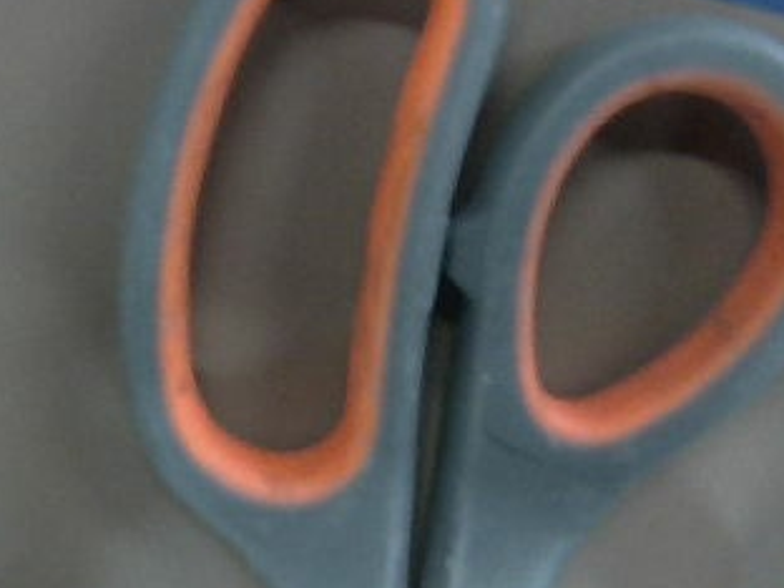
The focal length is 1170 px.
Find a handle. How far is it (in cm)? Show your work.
Location: (320, 513)
Edge pixels: (123, 292), (423, 340)
Apparent size = sqrt((423 - 123)^2 + (340 - 292)^2) = 304 px
True size: about 3.5 cm
Distance from the camera = focal length * true size / apparent size = 1170 * 3.5 / 304 = 13.5 cm
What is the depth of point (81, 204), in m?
0.13
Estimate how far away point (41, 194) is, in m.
0.13
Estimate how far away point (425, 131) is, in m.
0.13
